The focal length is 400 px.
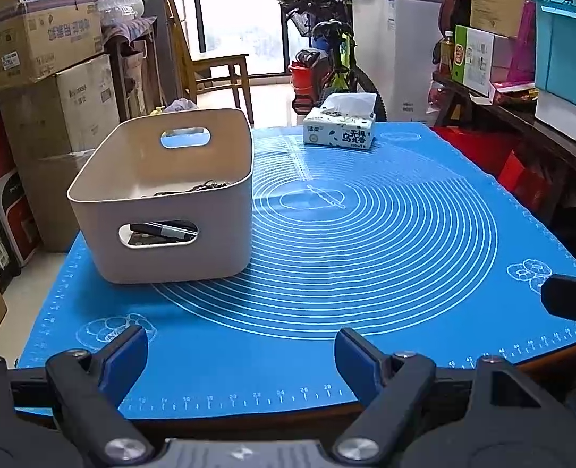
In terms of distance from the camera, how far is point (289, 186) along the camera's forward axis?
622 mm

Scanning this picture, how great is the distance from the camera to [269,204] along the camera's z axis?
22.61 inches

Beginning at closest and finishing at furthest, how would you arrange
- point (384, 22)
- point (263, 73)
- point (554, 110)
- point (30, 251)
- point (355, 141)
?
point (355, 141), point (554, 110), point (30, 251), point (384, 22), point (263, 73)

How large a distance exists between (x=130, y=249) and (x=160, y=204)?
0.222ft

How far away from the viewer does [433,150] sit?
750 millimetres

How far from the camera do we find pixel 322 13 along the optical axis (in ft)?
4.966

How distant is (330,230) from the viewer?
51.6cm

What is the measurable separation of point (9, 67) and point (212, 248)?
0.906 metres

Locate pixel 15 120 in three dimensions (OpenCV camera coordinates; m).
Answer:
(-0.827, -0.357, 0.974)

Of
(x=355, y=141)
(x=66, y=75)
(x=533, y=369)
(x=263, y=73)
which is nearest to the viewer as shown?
(x=533, y=369)

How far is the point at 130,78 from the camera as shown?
4.911ft

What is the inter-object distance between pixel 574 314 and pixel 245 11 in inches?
137.05

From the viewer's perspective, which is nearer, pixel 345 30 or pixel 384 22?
pixel 345 30

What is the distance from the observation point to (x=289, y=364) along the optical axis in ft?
1.099

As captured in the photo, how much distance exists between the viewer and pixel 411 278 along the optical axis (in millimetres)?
431

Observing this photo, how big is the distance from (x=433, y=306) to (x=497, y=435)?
1.166 ft

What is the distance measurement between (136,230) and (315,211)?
0.245m

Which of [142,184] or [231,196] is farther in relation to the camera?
[142,184]

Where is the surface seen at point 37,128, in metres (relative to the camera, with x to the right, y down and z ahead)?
(-0.748, -0.326, 0.998)

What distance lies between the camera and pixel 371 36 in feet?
5.872

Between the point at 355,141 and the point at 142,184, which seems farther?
the point at 355,141

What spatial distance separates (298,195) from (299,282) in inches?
7.92

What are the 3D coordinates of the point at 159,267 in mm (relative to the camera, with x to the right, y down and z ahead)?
(-136, 36, 403)
